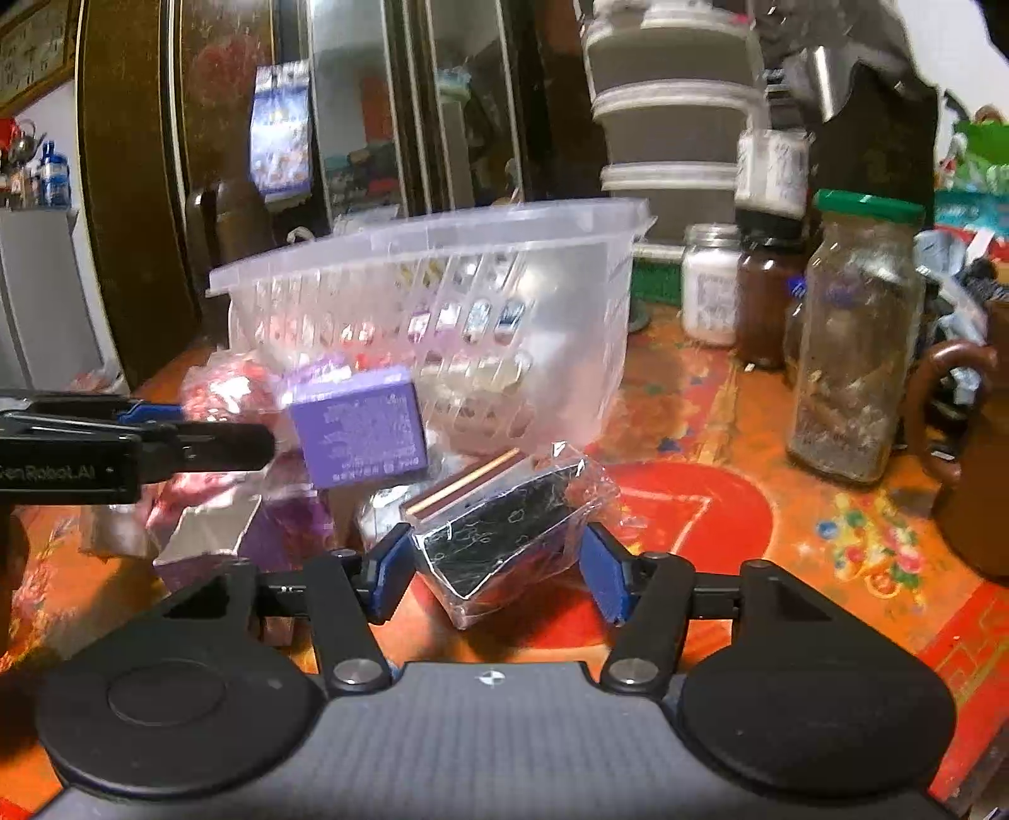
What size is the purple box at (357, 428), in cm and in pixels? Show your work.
Real size ≈ 5.0 cm
Edge pixels: (299, 440), (420, 416)
Apparent size = √((420 − 299)² + (440 − 416)²) = 123 px
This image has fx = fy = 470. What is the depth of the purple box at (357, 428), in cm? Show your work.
Distance = focal length × real size ÷ apparent size = 470 × 5.0 ÷ 123 = 19.1 cm
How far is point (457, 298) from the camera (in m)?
0.217
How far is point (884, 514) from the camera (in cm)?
17.3
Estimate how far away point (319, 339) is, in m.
0.268
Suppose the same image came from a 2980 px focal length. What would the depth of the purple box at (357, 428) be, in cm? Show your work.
Distance = focal length × real size ÷ apparent size = 2980 × 5.0 ÷ 123 = 121.1 cm
